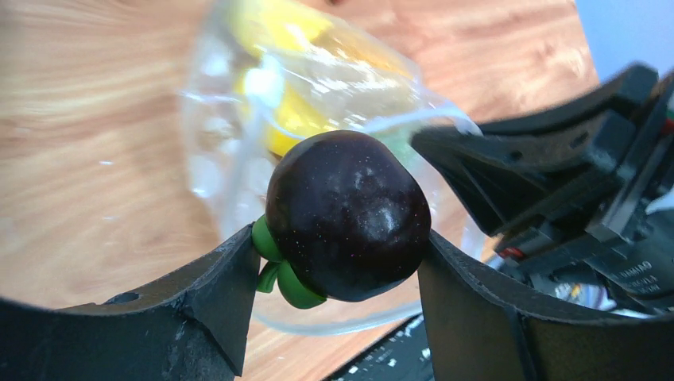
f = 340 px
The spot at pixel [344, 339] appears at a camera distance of 31.5 centimeters.
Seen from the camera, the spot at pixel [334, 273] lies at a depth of 11.3 centimeters.
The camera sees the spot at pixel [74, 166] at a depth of 23.7 centimeters.
